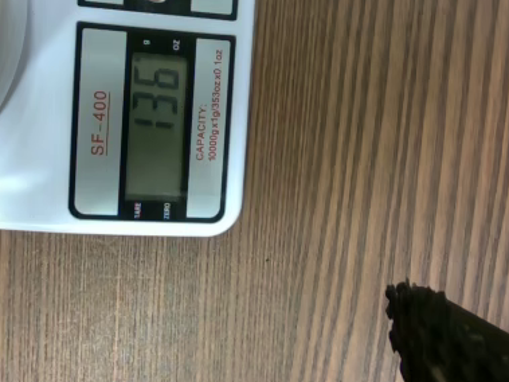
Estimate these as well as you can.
tool-frame up/down offset to the scale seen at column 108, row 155: up by 0.3 centimetres
the scale left-right offset from the fingertips: left by 3.2 centimetres
the scale forward separation from the gripper tips along the gripper's pointing direction: 6.6 centimetres
